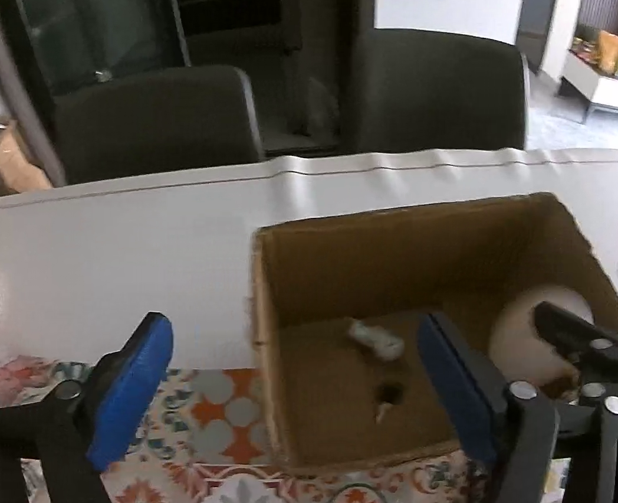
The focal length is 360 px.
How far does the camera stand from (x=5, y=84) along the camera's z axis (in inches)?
39.96

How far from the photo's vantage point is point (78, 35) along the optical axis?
41.28 inches

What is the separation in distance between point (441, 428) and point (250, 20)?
3179 millimetres

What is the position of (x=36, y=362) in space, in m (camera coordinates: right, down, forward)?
(-0.316, 0.139, 0.323)

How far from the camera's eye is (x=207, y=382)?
0.323m

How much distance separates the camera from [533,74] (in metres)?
2.331

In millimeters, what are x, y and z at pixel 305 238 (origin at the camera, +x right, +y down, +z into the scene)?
(-2, -9, 235)

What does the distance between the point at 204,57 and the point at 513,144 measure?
2.541 meters

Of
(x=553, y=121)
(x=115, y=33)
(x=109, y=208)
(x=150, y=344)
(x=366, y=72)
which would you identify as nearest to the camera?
(x=150, y=344)

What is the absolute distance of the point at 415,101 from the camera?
2.060ft

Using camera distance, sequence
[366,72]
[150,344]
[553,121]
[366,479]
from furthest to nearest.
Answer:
[553,121], [366,72], [366,479], [150,344]

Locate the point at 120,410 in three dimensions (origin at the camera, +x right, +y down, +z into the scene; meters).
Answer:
(-0.049, 0.043, 0.079)

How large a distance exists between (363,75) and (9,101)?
153.0cm

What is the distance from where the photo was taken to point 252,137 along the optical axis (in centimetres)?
52.7

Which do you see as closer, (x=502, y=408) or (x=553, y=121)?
(x=502, y=408)

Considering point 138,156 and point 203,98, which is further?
point 138,156

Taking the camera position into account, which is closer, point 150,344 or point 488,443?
point 488,443

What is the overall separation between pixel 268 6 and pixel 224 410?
122.13 inches

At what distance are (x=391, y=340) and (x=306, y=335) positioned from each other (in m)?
0.079

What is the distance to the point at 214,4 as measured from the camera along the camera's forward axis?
2.445 m

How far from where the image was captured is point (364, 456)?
0.886ft

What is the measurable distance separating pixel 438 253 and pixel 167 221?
34.1 centimetres

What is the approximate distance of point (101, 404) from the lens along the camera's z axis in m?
0.073
